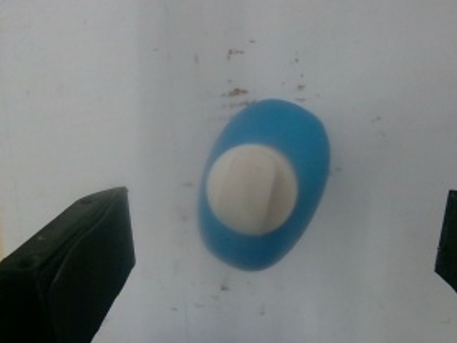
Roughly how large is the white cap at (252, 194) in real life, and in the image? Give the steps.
True size ≈ 3.3 cm
Endpoints: (252, 143), (252, 235)
Size in the image = 235 − 143 = 92 px
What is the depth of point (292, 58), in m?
0.301
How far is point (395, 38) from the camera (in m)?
0.284
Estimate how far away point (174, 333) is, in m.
0.355
